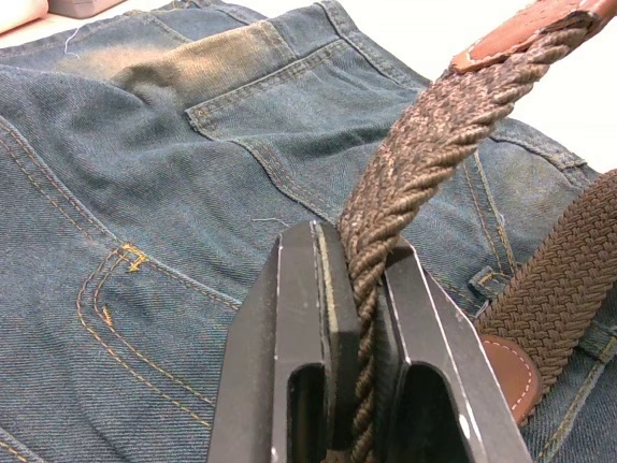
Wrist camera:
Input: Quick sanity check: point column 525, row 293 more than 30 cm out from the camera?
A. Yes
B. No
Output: B.
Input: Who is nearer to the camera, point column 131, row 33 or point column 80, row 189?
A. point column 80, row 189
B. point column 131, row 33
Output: A.
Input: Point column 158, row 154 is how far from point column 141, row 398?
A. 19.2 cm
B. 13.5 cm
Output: B.
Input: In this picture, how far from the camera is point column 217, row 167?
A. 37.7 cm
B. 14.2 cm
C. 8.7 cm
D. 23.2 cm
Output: D.
